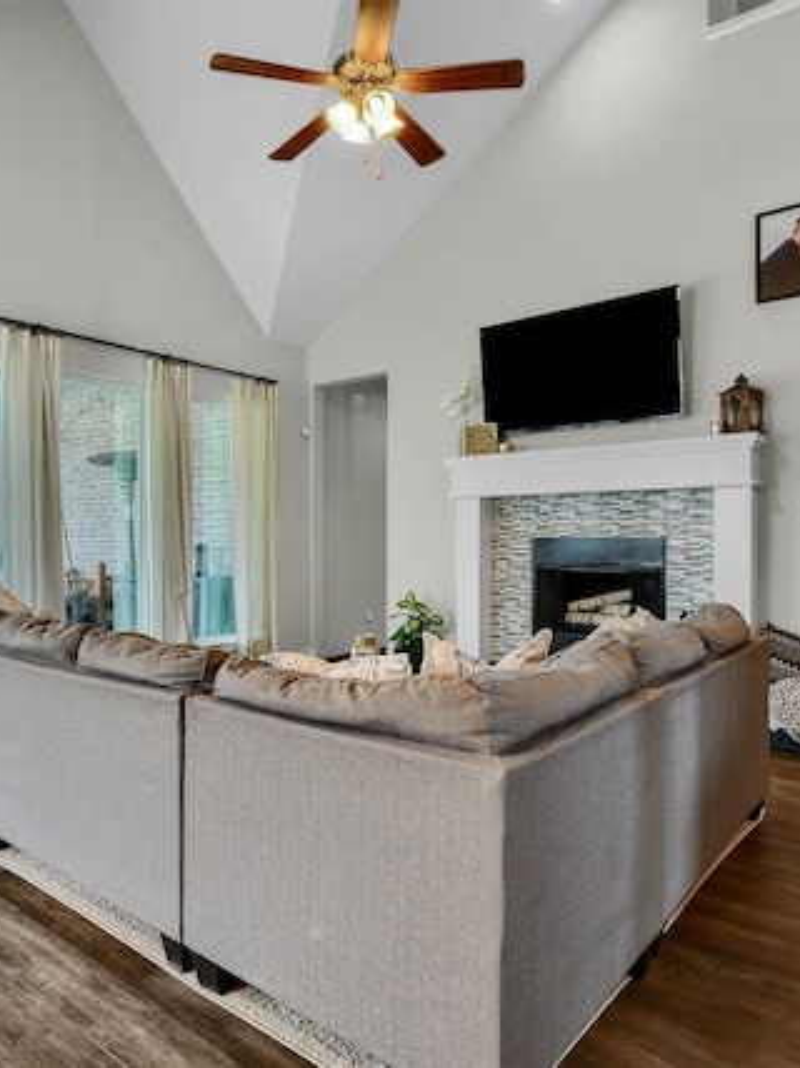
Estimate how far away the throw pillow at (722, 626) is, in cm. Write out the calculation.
Edge pixels: (703, 603), (737, 649)
True size ≈ 19.8 cm
Apparent size = √((737 − 703)² + (649 − 603)²) = 57 px
Focal length ≈ 750 px
Depth = focal length × true size ÷ apparent size = 750 × 19.8 ÷ 57 = 260.5 cm
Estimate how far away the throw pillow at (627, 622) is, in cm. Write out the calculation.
Edge pixels: (594, 632), (660, 619)
True size ≈ 23.3 cm
Apparent size = √((660 − 594)² + (632 − 619)²) = 67 px
Depth = focal length × true size ÷ apparent size = 750 × 23.3 ÷ 67 = 260.8 cm
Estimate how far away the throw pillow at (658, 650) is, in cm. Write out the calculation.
Edge pixels: (632, 663), (701, 637)
True size ≈ 21.2 cm
Apparent size = √((701 − 632)² + (663 − 637)²) = 74 px
Depth = focal length × true size ÷ apparent size = 750 × 21.2 ÷ 74 = 214.9 cm
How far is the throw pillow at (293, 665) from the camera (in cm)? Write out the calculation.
Edge pixels: (262, 656), (330, 671)
True size ≈ 20.3 cm
Apparent size = √((330 − 262)² + (671 − 656)²) = 70 px
Depth = focal length × true size ÷ apparent size = 750 × 20.3 ÷ 70 = 217.5 cm
